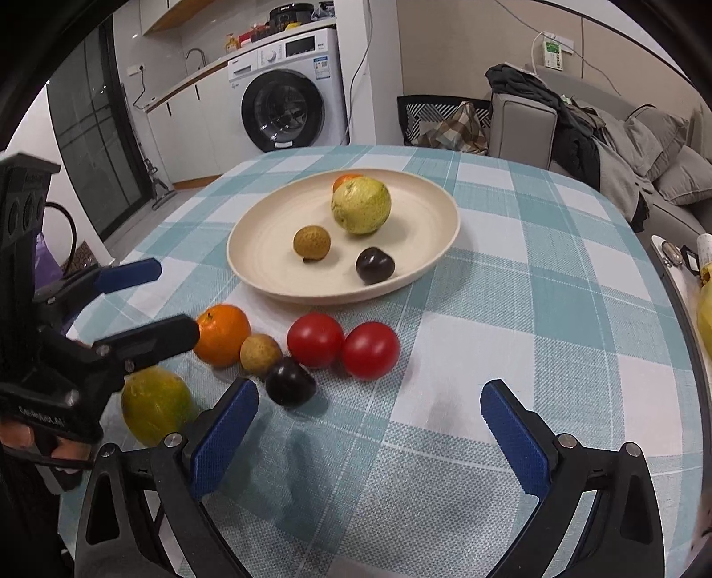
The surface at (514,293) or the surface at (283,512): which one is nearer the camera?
the surface at (283,512)

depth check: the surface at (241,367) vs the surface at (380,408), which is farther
the surface at (241,367)

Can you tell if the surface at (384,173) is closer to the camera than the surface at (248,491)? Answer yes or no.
no

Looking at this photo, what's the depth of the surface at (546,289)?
~177 mm

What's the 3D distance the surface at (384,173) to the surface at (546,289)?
~198 mm

